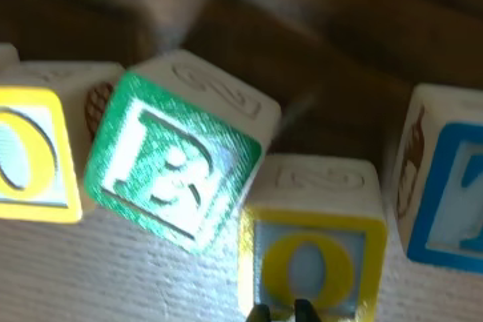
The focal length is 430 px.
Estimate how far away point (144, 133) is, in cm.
8.4
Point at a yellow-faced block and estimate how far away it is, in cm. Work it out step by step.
Location: (312, 220)
Edge pixels: (239, 231), (383, 249)
Apparent size = √((383 − 239)² + (249 − 231)²) = 145 px
Physical size ≈ 2.9 cm
Distance = focal length × physical size ÷ apparent size = 430 × 2.9 ÷ 145 = 8.6 cm
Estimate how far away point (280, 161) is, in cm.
10.8
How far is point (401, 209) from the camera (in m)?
0.095
